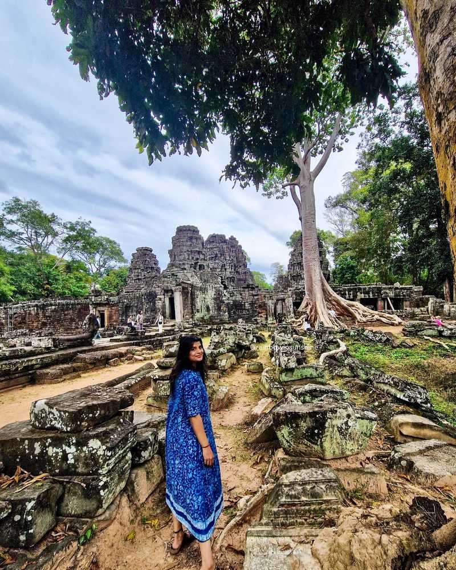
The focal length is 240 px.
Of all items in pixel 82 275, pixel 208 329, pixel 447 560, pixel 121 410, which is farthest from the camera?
pixel 82 275

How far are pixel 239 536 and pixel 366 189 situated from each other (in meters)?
27.5

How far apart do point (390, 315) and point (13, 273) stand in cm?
3445

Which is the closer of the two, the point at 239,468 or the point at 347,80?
the point at 239,468

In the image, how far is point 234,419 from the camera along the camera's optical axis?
360 centimetres

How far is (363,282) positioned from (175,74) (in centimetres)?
2978

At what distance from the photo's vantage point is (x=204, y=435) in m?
1.73

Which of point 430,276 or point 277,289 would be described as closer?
point 430,276

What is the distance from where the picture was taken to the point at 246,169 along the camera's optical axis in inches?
187

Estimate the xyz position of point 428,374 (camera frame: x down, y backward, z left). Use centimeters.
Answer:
(170, -464, -383)

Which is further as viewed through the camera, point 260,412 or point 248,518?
point 260,412

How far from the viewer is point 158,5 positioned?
10.7ft

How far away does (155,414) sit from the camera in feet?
10.4

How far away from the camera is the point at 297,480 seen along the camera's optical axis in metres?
1.74

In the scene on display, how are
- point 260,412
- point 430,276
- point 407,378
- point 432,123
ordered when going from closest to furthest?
point 432,123 → point 260,412 → point 407,378 → point 430,276

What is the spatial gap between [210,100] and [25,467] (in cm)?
494

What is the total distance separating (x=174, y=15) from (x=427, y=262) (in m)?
18.4

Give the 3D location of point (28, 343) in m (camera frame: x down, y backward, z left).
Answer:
(1.93, -7.98, 6.55)

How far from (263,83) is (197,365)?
4.40 metres

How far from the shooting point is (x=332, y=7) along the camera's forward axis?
126 inches

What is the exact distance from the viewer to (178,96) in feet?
12.1

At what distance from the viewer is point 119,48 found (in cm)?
326

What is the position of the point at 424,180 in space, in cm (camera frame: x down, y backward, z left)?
(-628, -1452, -1175)
